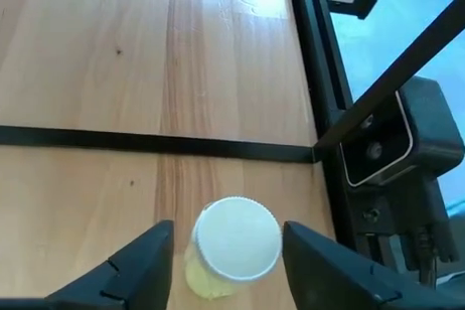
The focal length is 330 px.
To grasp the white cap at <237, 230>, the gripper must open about 2.5 cm.
